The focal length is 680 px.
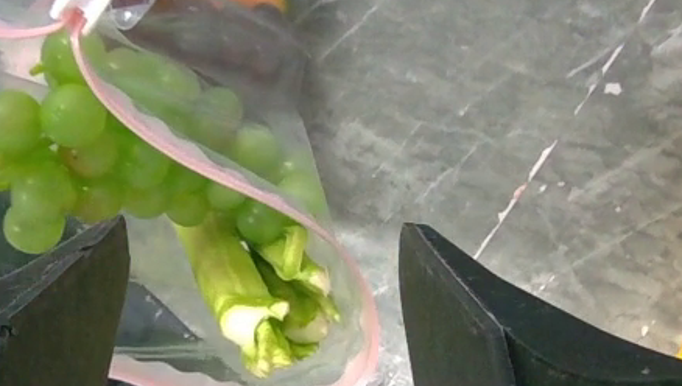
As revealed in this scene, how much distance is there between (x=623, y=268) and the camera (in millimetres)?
342

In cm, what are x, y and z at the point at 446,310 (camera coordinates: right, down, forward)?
(1.6, 1.8, 10.6)

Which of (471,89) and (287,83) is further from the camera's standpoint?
(287,83)

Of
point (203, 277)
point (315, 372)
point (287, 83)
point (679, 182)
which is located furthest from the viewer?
point (287, 83)

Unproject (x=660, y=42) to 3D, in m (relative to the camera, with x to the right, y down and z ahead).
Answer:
(0.158, -0.075, 0.341)

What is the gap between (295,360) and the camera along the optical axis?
0.217m

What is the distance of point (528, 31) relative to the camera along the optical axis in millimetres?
365

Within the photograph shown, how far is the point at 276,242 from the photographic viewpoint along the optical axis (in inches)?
9.05

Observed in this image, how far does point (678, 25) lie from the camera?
13.35 inches

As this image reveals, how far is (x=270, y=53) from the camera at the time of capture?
389 millimetres

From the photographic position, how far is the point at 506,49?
368 mm

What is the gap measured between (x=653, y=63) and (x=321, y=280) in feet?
0.724

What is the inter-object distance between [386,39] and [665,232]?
6.99 inches

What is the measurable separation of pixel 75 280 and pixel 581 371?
0.257 feet

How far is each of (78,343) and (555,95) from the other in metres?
0.300

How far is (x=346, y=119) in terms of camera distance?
1.313ft

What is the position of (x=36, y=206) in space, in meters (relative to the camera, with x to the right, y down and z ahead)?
(-0.093, 0.004, 0.200)

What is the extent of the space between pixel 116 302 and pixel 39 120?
0.297 ft

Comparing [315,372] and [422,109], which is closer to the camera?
[315,372]

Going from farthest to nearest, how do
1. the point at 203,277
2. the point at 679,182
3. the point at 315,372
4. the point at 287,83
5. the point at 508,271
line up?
the point at 287,83
the point at 508,271
the point at 679,182
the point at 203,277
the point at 315,372

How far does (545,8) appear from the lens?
1.187 feet

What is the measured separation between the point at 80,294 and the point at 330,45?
31.6cm
